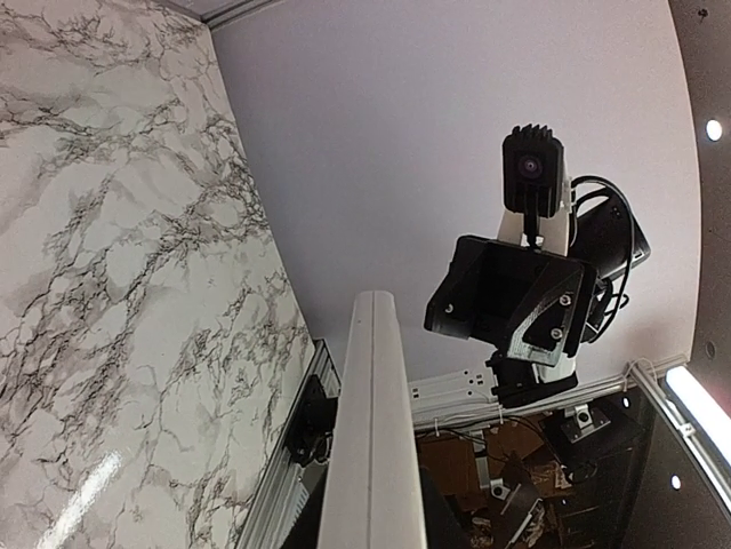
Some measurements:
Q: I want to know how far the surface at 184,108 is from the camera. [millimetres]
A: about 488 millimetres
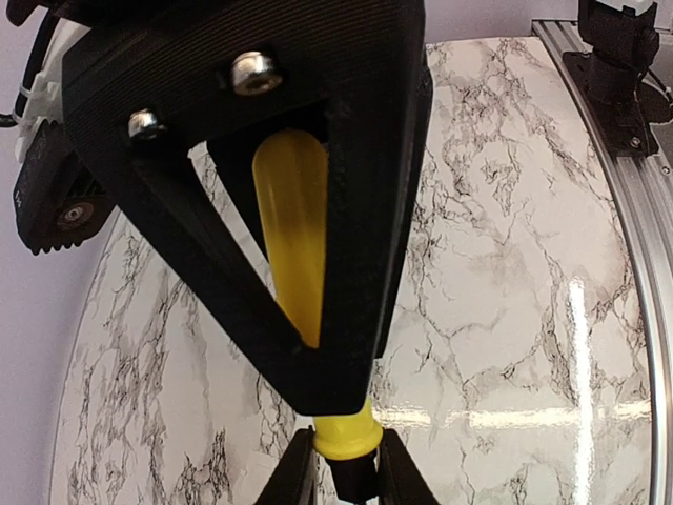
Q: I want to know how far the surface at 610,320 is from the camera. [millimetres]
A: about 239 millimetres
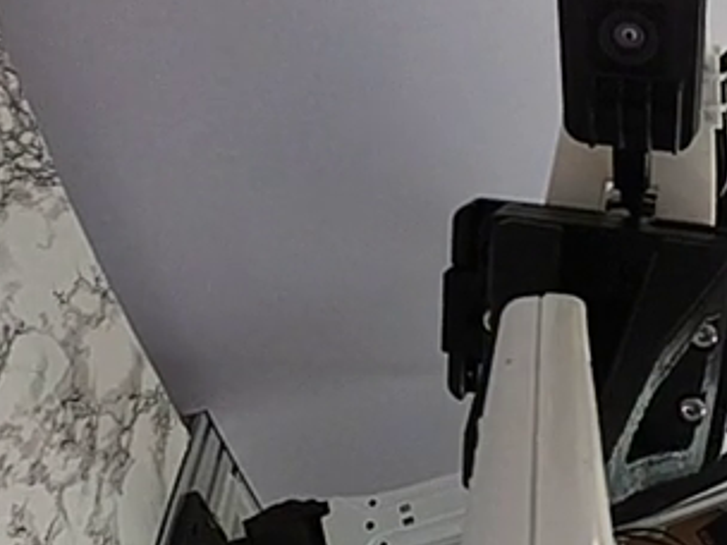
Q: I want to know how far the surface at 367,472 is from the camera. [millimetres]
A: about 842 millimetres
